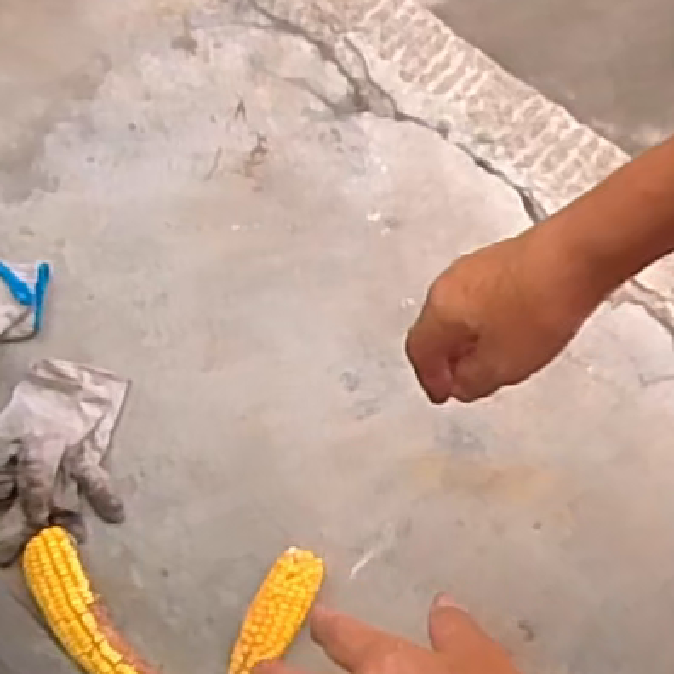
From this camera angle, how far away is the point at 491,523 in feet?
2.583

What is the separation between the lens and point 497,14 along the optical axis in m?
1.702

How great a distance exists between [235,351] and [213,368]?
0.96 inches

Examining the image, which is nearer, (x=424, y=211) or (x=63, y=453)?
(x=63, y=453)

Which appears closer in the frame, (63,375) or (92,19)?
(63,375)

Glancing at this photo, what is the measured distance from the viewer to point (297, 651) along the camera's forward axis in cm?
71.8

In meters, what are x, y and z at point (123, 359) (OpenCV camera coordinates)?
(-0.183, 0.020, 0.820)

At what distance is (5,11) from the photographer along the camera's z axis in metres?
0.932

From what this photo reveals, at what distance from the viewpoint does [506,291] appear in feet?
1.338

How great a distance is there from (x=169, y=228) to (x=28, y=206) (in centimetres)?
13.0

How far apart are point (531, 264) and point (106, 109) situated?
613 millimetres

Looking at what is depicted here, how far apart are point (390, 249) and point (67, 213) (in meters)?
0.293

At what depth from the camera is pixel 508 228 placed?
0.867 m

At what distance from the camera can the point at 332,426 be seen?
31.95 inches

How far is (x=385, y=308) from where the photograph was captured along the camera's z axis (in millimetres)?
841

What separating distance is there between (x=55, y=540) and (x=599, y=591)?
17.02 inches

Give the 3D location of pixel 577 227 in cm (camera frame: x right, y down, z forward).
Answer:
(9.3, -4.2, 38.0)

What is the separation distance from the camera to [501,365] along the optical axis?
0.427m

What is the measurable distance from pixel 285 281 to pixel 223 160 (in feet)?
0.433

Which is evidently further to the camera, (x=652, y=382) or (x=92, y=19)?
(x=92, y=19)

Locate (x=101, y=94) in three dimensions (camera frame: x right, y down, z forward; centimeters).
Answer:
(-22.2, -22.8, 90.9)
